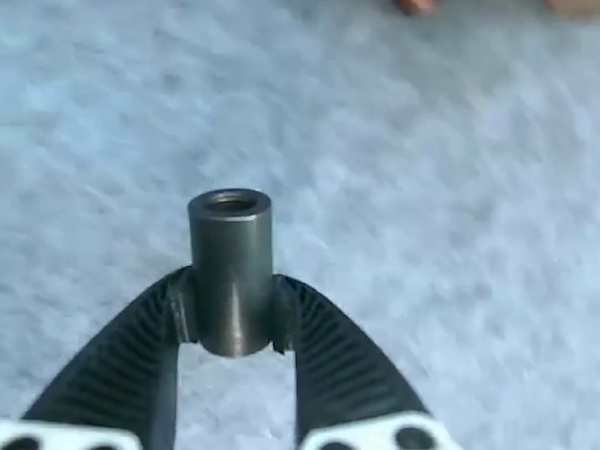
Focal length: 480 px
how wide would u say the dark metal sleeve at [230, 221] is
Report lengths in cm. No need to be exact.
2 cm
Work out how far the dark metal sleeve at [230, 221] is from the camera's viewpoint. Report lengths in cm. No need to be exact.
10 cm
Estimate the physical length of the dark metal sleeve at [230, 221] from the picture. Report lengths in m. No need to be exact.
0.04 m
